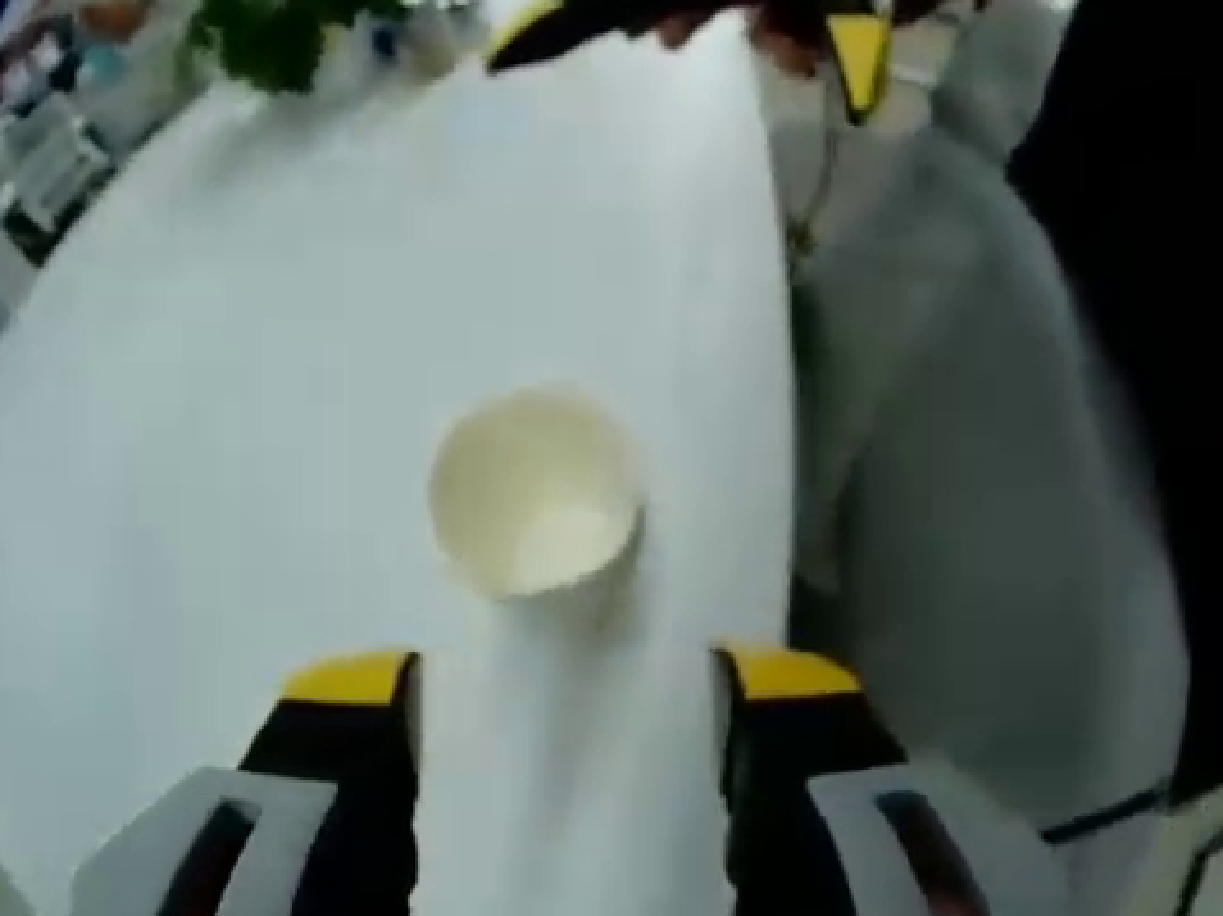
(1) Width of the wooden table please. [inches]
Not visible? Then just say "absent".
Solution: absent
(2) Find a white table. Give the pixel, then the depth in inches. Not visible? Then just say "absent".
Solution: (319,304), 16.4 inches
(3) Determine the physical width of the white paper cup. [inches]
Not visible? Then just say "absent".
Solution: approx. 2.8 inches
